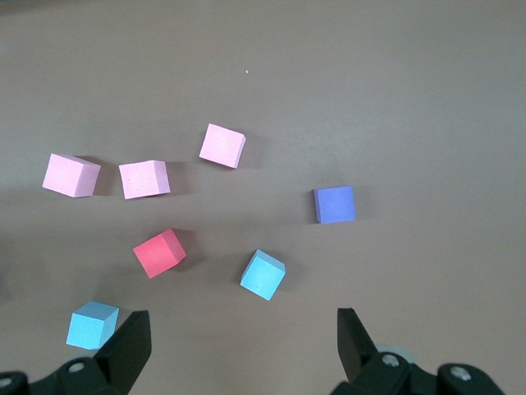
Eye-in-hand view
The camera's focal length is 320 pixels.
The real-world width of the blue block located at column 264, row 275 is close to 2.5 in.
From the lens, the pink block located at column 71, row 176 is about 21.8 in away.
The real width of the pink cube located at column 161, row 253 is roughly 3.0 in.
